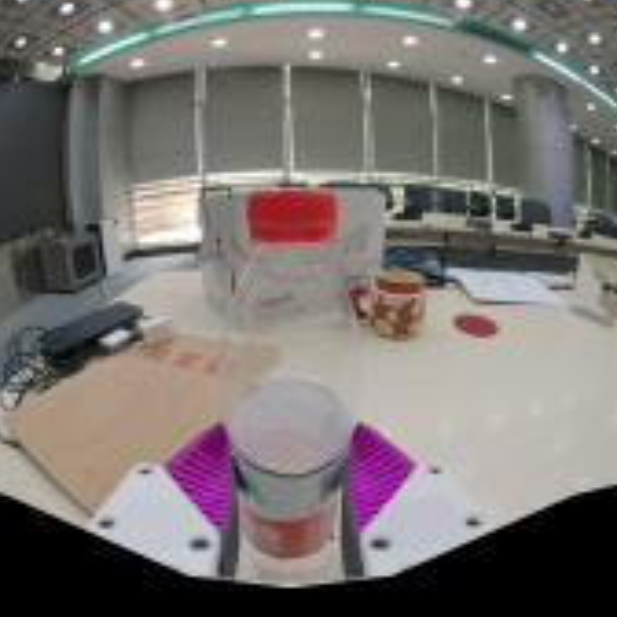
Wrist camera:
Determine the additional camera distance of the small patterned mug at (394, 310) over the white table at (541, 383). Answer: 12.8 cm.
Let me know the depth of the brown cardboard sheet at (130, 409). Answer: 32.0 cm.
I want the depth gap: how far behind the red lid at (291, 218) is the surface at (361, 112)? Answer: 446.7 cm.
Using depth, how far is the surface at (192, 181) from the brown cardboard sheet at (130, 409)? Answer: 502.0 cm.
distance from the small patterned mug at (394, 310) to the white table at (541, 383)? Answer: 25.7 cm.
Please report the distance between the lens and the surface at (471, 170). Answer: 514.6 cm.
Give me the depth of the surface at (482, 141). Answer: 492.9 cm.
